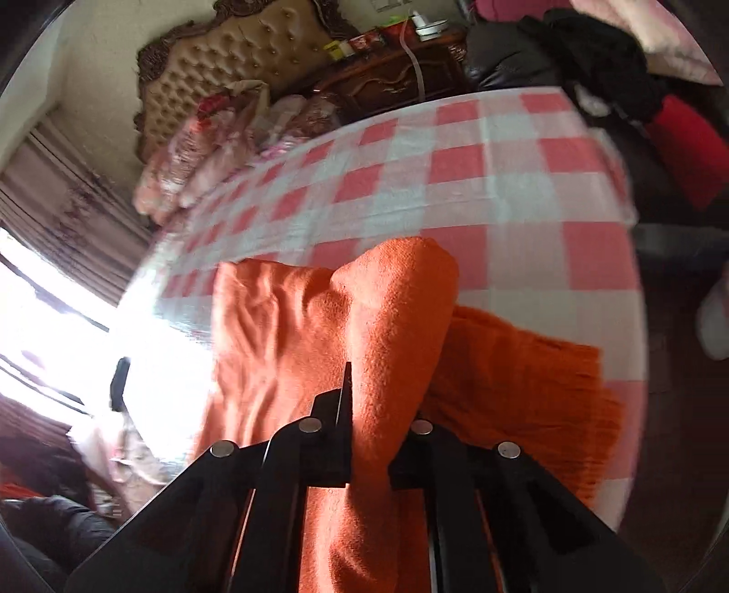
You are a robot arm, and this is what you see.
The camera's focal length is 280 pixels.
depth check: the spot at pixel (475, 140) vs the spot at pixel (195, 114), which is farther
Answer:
The spot at pixel (195, 114).
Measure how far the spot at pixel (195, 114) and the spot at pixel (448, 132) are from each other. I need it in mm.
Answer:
Approximately 1132 mm.
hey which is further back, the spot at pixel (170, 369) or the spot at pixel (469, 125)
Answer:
The spot at pixel (170, 369).
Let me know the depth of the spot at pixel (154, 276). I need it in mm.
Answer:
Approximately 1196 mm.
